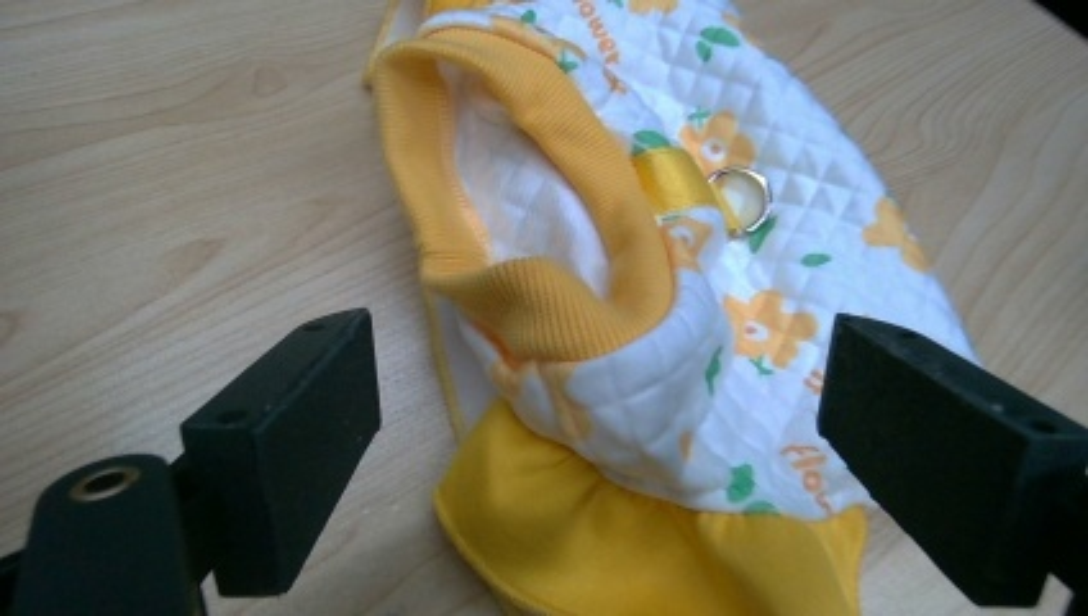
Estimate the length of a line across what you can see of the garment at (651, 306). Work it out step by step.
Physical size ~ 15.5 cm
Opposite edges: (429, 306), (950, 306)
Size in pixels = 950 - 429 = 521 px
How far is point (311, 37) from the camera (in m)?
0.209
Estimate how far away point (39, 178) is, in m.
0.162
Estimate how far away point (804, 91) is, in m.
0.201
